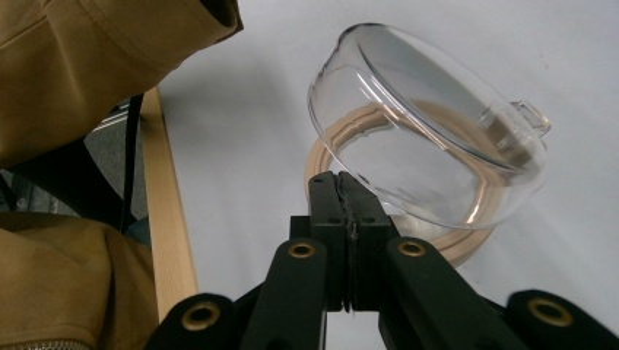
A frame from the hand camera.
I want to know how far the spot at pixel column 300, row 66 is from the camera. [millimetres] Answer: Looks like 302 millimetres.
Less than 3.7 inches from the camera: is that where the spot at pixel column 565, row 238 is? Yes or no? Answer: no
